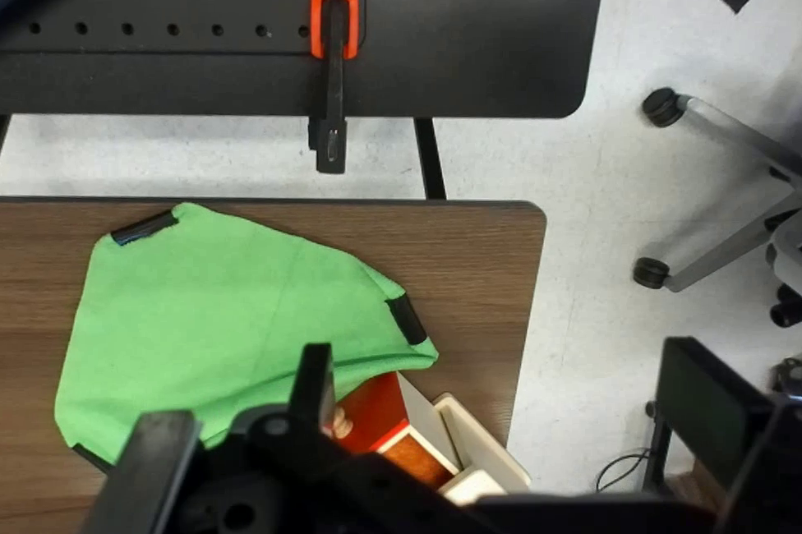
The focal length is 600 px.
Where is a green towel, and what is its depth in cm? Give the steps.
Location: (200, 308)
Edge pixels: (60, 374), (365, 263)
Size in the image = sqrt((365 - 60)^2 + (374 - 263)^2) = 325 px
True size ≈ 26.6 cm
Depth = focal length * true size / size in the image = 600 * 26.6 / 325 = 49.1 cm
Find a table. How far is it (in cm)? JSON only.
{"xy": [481, 258], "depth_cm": 50.0}
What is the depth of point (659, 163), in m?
1.237
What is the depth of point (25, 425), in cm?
51.6
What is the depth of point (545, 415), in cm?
149.6
